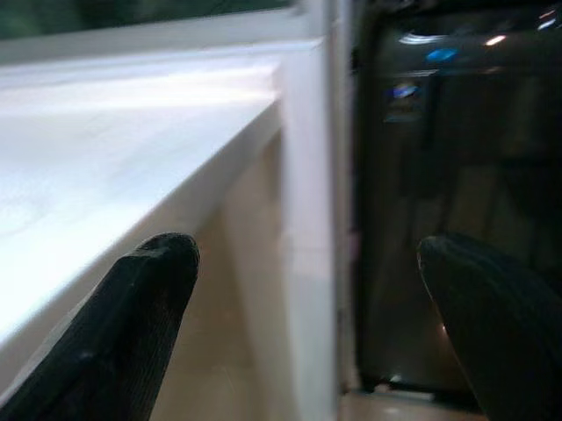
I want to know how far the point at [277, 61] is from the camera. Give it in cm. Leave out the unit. 42
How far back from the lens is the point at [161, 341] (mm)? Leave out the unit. 77
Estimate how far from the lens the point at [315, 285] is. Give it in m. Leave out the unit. 0.58
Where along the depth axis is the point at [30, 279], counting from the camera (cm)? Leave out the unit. 16
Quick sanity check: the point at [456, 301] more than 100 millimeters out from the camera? no
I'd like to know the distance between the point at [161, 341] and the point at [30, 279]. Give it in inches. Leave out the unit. 5
